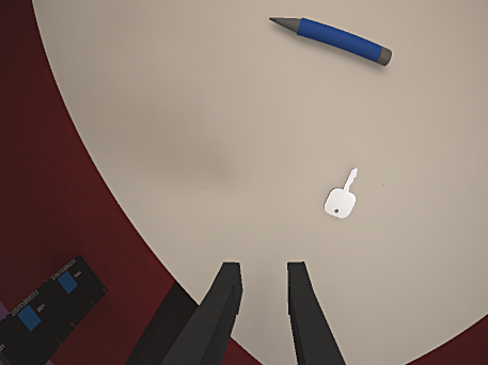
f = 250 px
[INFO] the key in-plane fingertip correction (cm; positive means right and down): [+6.4, -1.4]
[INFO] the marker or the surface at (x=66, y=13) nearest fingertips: marker
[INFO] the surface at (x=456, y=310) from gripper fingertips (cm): 32.2
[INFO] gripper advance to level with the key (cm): 9.5
